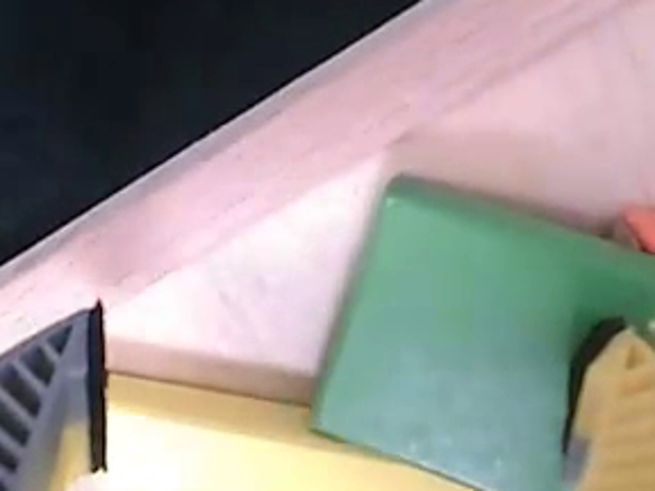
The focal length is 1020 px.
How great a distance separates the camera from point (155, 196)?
0.134 metres

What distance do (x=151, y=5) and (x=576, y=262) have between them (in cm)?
6.3

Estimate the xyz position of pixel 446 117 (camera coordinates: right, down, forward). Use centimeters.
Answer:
(1.5, -1.7, 13.6)

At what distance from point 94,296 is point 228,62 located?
37mm

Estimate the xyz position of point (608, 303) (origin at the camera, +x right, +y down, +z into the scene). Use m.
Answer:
(0.035, 0.007, 0.137)

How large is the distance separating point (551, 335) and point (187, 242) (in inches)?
1.91

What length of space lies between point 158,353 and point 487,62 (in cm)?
6.1

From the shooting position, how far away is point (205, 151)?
0.134 meters

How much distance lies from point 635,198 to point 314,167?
43 mm

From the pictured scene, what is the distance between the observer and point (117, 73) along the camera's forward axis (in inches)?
5.22

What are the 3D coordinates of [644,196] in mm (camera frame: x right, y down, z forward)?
(41, -7, 143)

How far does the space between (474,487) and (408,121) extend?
53 millimetres

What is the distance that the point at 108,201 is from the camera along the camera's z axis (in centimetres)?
13.9

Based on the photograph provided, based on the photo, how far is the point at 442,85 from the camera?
0.430ft

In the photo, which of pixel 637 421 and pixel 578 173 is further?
pixel 578 173

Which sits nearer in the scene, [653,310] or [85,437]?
[85,437]

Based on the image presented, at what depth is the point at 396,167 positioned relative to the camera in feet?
0.453

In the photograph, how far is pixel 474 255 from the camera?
5.31 inches

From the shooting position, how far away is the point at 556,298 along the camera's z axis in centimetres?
13.7

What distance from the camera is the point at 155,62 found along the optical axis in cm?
13.3
